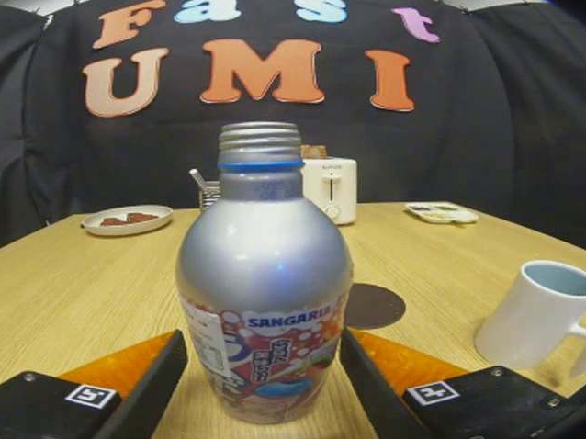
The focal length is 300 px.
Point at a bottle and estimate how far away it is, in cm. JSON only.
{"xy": [264, 260], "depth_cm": 9.0}
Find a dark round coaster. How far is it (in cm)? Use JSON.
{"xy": [375, 309], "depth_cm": 22.4}
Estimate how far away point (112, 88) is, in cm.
70.3
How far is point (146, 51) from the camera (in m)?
0.660
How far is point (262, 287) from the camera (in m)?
0.089
